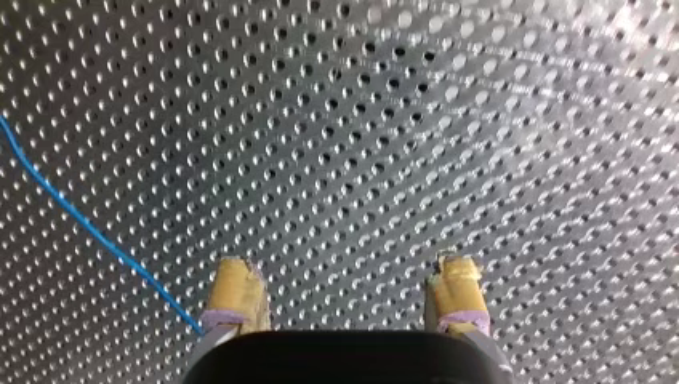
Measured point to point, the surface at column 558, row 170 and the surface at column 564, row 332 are 14 cm apart.
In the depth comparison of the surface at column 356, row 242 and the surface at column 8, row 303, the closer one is the surface at column 356, row 242.
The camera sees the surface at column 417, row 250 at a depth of 38 cm.
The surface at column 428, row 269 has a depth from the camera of 38 cm.
